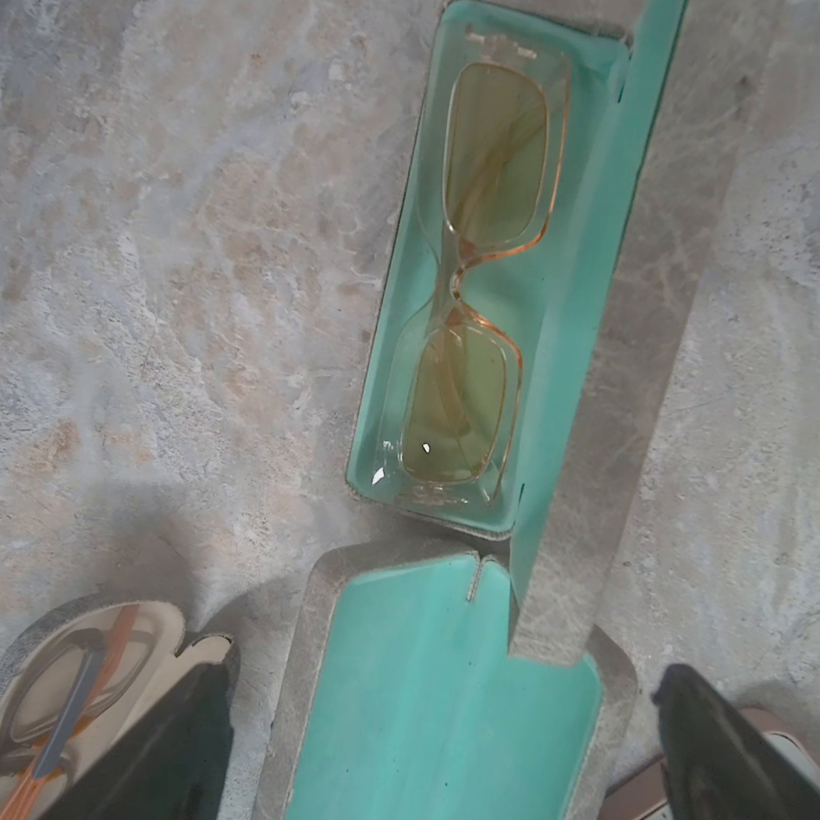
Q1. To get the lid at column 438, row 731 straight ahead of the gripper, up or down in its camera view?
A1. Down

Q2. What distance is the lid at column 438, row 731 from the camera at, in millimeters?
A2. 213 mm

